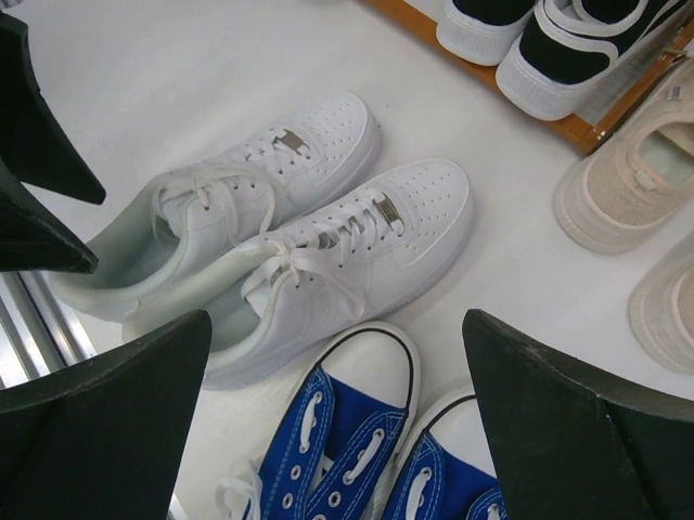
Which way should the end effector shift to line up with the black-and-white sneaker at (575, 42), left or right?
Right.

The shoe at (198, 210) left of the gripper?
Yes.

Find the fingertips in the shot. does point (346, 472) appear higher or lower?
Lower.

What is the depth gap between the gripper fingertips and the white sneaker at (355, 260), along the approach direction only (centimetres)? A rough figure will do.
11 cm.

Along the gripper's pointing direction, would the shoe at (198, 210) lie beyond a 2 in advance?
Yes.

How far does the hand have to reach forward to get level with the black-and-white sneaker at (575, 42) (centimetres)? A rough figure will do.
24 cm.

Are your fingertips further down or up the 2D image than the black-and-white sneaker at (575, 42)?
Down.

